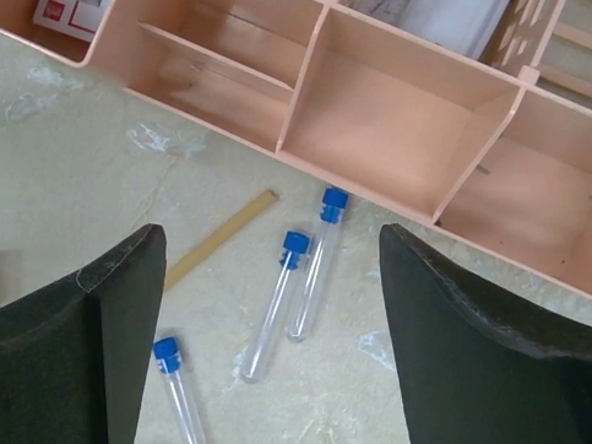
Question: Measure how far the small red-and-white box near column 72, row 0 is from the gripper's fingertips.
Answer: Approx. 20.8 centimeters

Question: How far must the end effector move forward until its tips are level with the peach divider near column 385, row 86?
Answer: Approx. 11.8 centimeters

Question: Is the peach divider near column 385, row 86 left or right of the robot hand?
Answer: Right

